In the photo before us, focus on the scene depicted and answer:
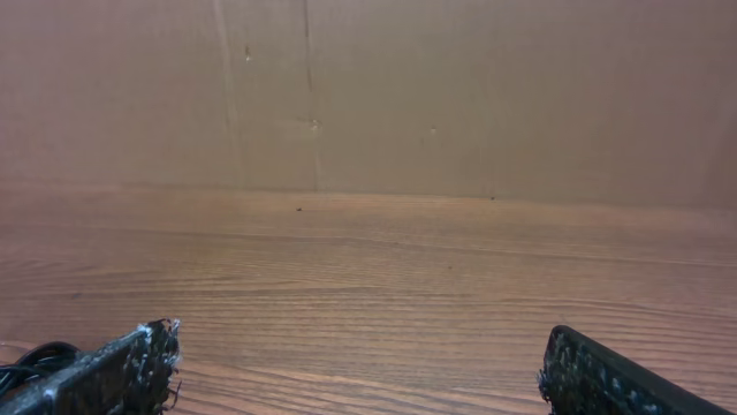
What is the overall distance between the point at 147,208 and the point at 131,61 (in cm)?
24.4

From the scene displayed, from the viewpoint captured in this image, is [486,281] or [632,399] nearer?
[632,399]

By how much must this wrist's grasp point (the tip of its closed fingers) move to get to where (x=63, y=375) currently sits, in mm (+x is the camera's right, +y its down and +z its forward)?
(-53, -5, -30)

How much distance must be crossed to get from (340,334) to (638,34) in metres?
0.54

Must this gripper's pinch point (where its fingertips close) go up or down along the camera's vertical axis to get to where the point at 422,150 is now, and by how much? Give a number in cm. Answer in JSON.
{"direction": "up", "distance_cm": 12.3}

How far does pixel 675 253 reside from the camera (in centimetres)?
45.3

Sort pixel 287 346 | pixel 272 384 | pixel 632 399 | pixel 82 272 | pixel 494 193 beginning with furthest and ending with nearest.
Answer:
1. pixel 494 193
2. pixel 82 272
3. pixel 287 346
4. pixel 272 384
5. pixel 632 399

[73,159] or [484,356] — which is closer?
[484,356]

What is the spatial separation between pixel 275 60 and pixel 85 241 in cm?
37.7

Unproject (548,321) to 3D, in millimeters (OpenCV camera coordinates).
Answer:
(176, 110, 356)

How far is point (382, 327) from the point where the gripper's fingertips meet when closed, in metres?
0.27

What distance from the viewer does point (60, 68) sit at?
634 mm

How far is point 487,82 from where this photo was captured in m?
0.55

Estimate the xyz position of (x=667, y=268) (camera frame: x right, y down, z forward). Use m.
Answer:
(0.347, 0.072, 0.425)

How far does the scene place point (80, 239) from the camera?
0.52 meters

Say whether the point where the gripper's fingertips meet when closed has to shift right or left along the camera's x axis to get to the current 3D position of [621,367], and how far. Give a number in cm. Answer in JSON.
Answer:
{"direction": "right", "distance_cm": 4.8}

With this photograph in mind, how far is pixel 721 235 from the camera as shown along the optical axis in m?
0.49

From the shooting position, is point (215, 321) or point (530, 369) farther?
point (215, 321)

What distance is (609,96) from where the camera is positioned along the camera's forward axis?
0.53 meters

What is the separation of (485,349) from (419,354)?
58 millimetres

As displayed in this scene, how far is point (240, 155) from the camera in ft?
2.13

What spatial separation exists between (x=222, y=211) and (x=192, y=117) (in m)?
0.18

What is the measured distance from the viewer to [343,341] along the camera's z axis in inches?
13.37

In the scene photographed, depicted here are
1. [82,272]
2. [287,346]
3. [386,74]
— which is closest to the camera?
[287,346]

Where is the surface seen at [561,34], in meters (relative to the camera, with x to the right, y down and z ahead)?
(0.270, -0.236, 0.509)

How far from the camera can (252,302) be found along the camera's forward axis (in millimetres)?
391

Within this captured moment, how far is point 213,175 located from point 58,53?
1.055 feet
